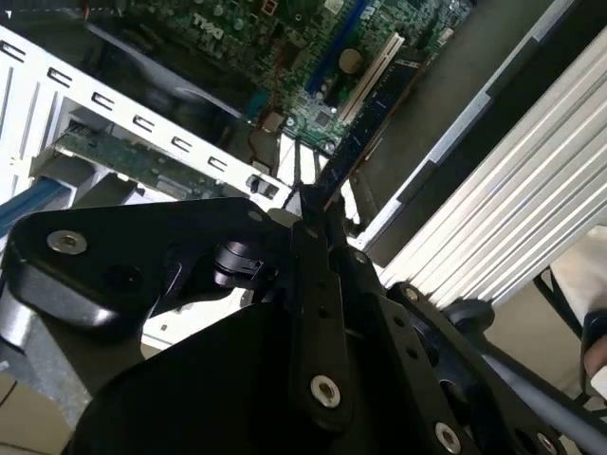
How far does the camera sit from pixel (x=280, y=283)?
4.0 inches
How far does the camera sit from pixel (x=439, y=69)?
12.6 inches
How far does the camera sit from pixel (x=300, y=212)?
5.4 inches
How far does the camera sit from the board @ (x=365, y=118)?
5.9 inches
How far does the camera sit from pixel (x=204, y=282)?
3.9 inches
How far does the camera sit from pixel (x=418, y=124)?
12.1 inches
